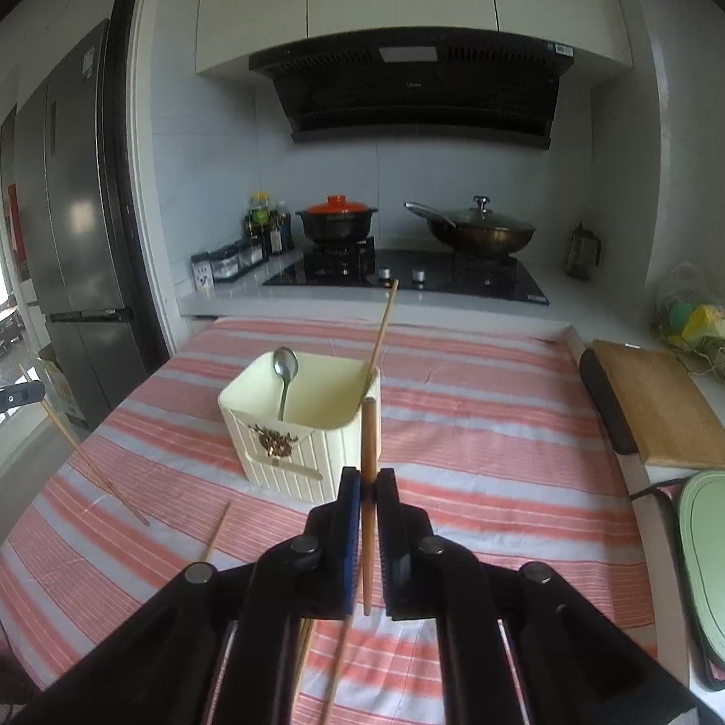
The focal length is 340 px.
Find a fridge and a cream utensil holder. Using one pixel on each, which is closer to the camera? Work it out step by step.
Fridge: pixel (85, 262), depth ≈ 78.9 cm
Cream utensil holder: pixel (299, 454), depth ≈ 33.0 cm
Comparison: 33.0 < 78.9
Answer: cream utensil holder
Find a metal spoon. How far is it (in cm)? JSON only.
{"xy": [283, 358], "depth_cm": 41.7}
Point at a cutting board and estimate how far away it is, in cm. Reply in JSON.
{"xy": [652, 383], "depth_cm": 41.3}
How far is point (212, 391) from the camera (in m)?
0.564
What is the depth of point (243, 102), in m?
0.873
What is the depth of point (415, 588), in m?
0.070
